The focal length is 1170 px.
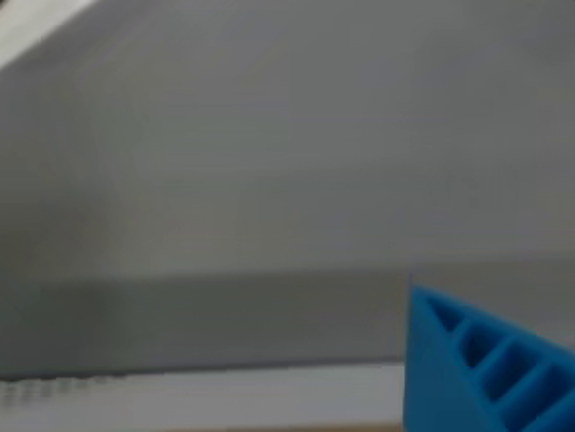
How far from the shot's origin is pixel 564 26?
0.32 metres

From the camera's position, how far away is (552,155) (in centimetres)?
33.6

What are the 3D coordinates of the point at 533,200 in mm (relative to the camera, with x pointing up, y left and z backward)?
(4, -69, -341)

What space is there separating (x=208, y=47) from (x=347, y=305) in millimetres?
86

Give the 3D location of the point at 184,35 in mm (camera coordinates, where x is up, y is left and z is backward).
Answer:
(48, 27, -316)

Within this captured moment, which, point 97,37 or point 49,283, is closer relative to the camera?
point 97,37

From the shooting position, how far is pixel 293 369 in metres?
0.35

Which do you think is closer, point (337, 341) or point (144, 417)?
point (144, 417)

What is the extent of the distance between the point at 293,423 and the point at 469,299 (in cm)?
6.7

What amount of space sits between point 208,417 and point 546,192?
0.374 feet

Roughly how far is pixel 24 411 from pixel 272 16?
5.10 inches

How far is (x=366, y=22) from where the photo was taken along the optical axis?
0.32m

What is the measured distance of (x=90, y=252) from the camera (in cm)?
33.5

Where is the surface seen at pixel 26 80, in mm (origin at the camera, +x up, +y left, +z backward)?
(37, 71, -317)

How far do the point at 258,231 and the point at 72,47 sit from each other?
0.07 m

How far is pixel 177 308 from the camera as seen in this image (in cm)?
34.3

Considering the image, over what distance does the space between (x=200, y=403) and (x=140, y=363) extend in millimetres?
28

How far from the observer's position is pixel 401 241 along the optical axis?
34.2cm

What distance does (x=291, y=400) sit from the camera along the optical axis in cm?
33.3

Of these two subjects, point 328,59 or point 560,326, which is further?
point 560,326

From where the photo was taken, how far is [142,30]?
31.5 cm
